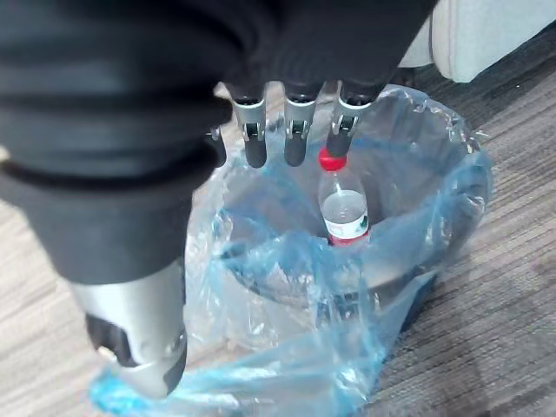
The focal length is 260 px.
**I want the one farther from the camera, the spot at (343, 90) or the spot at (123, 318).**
The spot at (343, 90).

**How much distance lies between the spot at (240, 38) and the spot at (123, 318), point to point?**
7.7 centimetres.

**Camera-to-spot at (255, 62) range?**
8.2 centimetres.

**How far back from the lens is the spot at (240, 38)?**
6.7 centimetres.

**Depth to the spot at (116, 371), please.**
7.4 centimetres.

